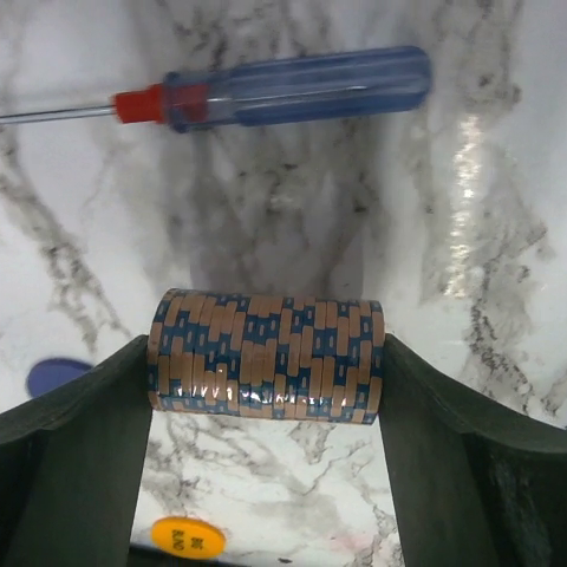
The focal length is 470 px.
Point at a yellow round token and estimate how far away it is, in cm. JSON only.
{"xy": [188, 538], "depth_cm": 29.8}
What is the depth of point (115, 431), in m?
0.098
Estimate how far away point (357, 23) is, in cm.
11.8
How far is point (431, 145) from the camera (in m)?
0.135
